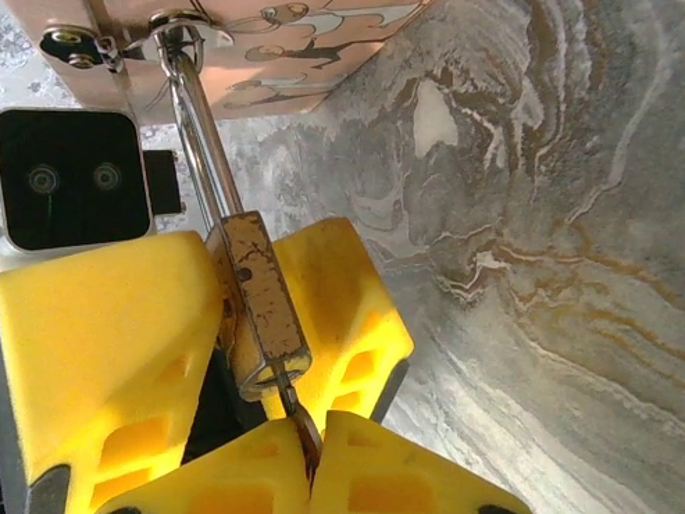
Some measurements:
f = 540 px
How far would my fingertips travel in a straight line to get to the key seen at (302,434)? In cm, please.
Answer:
1.1
